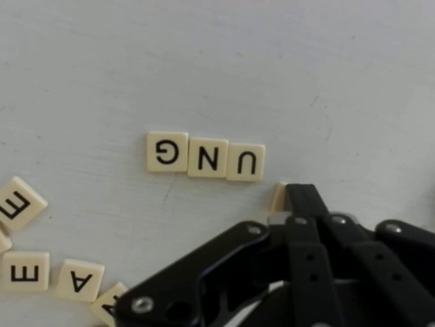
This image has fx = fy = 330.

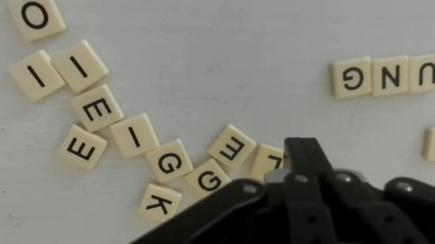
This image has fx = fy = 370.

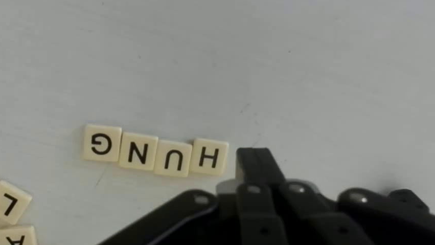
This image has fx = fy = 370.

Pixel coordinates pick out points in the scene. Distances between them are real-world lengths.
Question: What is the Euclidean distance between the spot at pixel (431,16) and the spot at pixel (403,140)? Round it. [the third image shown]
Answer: Looks like 7 cm.

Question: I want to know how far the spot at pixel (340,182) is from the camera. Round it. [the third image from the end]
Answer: Roughly 18 cm from the viewpoint.

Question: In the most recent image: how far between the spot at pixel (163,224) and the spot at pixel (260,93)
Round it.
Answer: Roughly 11 cm.

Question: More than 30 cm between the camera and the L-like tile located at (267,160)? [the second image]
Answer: Nope.

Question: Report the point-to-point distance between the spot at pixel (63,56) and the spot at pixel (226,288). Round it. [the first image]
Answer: My estimate is 12 cm.

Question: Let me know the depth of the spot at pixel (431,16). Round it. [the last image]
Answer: The camera is 21 cm from the spot at pixel (431,16).

